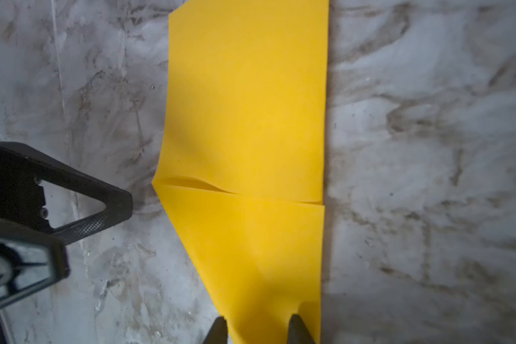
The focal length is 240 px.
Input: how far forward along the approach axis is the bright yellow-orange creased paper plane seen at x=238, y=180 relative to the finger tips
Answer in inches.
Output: 1.6 inches
